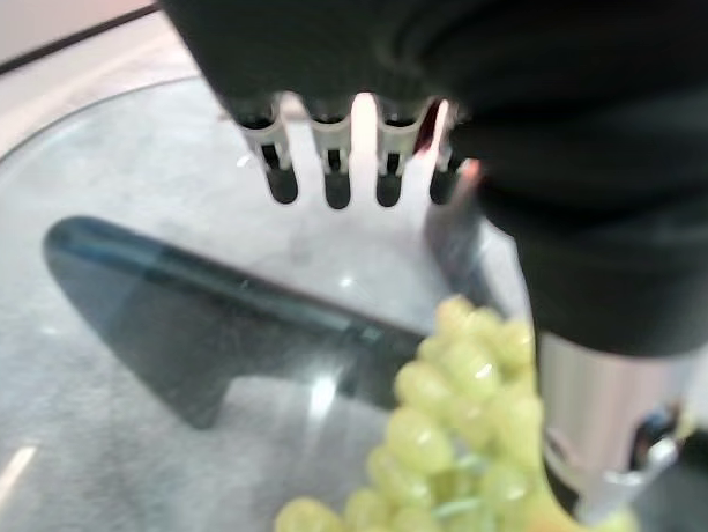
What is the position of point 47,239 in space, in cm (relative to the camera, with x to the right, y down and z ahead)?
(-20.6, -1.7, 25.3)

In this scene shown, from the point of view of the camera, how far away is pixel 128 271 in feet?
0.79

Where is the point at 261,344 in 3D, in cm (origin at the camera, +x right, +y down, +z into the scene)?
(-5.6, 4.8, 22.1)

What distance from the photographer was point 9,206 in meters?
0.27

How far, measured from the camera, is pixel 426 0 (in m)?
0.05

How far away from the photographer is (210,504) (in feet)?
0.55

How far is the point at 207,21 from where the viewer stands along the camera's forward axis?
2.53 inches

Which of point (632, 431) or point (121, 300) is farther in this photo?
point (121, 300)

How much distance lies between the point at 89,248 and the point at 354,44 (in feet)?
0.85

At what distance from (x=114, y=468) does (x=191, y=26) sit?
0.633ft

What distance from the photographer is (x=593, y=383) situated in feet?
0.21

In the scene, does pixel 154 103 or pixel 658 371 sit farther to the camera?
pixel 154 103

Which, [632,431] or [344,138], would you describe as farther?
[344,138]

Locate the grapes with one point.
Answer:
(449, 448)

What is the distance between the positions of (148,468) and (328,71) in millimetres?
193

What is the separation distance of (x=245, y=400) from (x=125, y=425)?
5.8 centimetres

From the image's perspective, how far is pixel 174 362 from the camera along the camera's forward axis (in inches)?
8.20

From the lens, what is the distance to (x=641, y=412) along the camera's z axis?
0.06 metres
